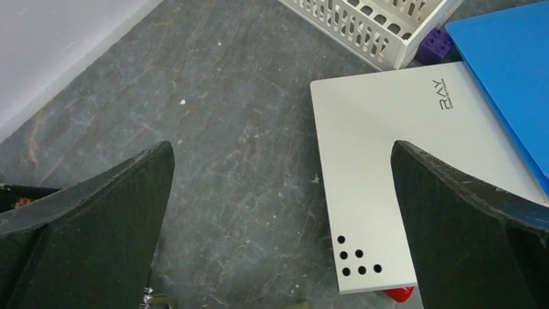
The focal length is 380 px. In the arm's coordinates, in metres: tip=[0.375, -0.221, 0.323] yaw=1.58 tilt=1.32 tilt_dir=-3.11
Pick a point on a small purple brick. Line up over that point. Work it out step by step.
Small purple brick: pixel (437, 45)
Going straight down, the gripper lands at: (314, 235)
Error right in the picture: about 0.162 m
Error up in the picture: about 0.215 m
Picture right, in the arm's axes = (cos(yaw), sin(yaw)) = (cos(1.58), sin(1.58)) = (-0.009, 1.000)
Picture up, in the arm's axes = (-sin(yaw), cos(yaw)) = (-1.000, -0.009)
Move = error right * picture right + error up * picture up = 0.162 * (-0.009, 1.000) + 0.215 * (-1.000, -0.009) = (-0.216, 0.160) m
New position = tip + move = (0.375, -0.221) + (-0.216, 0.160) = (0.159, -0.061) m
Distance to move = sqrt((-0.216)^2 + 0.160^2) = 0.269 m
Lined up before moving (within 0.02 m)? 0.269 >= 0.02, so no
